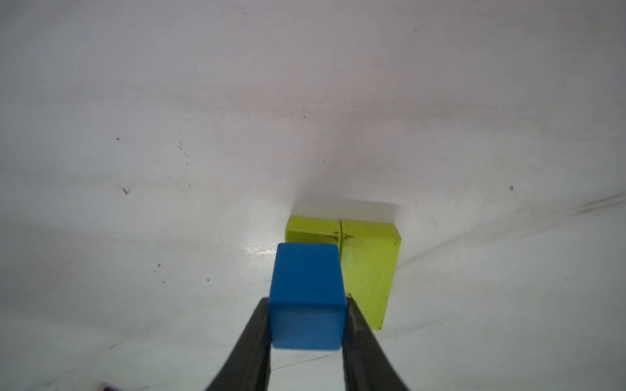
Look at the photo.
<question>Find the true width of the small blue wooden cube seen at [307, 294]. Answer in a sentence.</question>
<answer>It measures about 2.9 centimetres.</answer>
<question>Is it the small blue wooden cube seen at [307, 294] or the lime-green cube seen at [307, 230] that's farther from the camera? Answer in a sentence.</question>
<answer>The lime-green cube is further.</answer>
